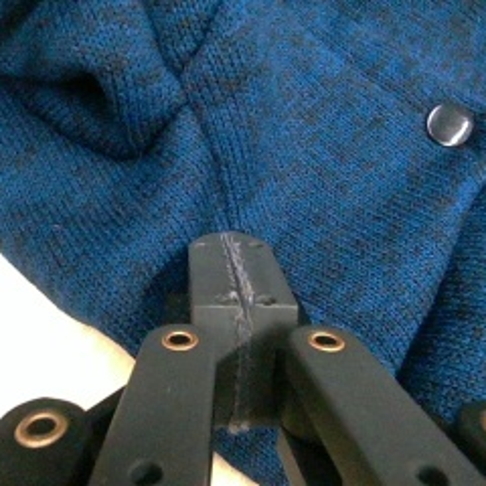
Prompt: If the dark button seen at (450, 116) were picked up and set down at the dark blue knitted garment seen at (122, 126), which way would it have moved across the image: left or right?
A: left
B: right
Response: A: left

Prompt: Is the dark button seen at (450, 116) narrow enough for a parallel gripper with a 3.2 cm stroke?
A: No
B: Yes
Response: B: Yes

